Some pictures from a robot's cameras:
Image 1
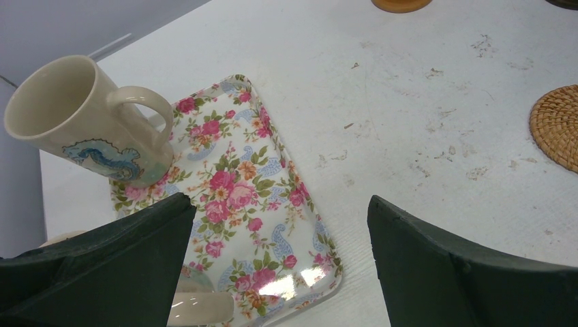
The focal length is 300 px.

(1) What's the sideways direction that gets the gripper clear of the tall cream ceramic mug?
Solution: right
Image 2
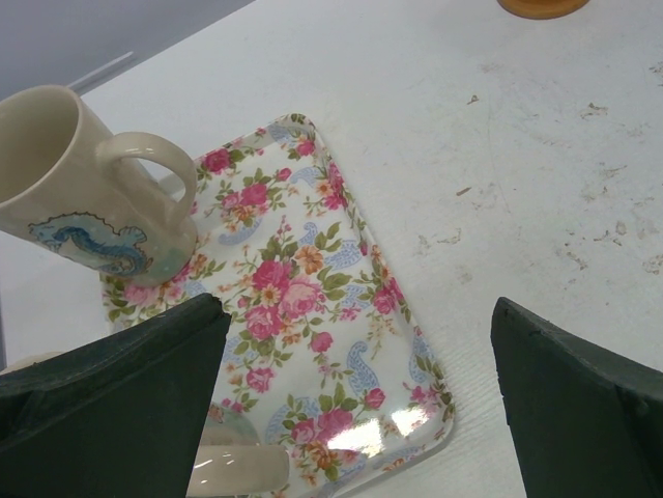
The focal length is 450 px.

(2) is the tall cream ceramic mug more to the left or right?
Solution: left
